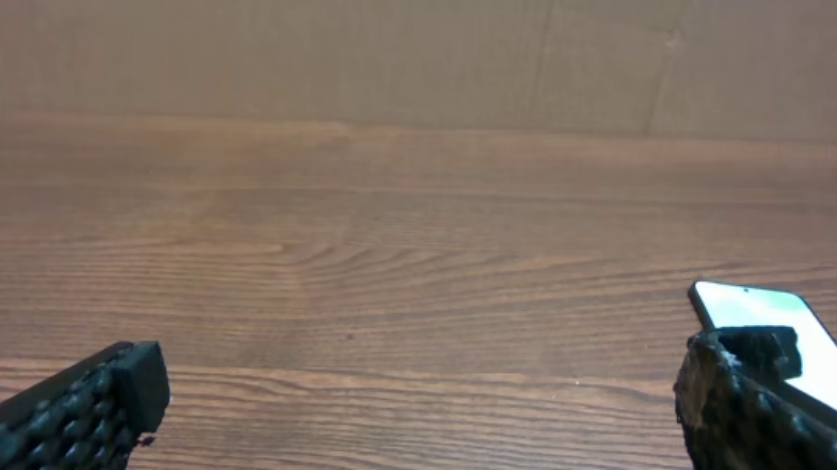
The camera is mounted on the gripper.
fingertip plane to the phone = 20.8 cm
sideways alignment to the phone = 23.1 cm right
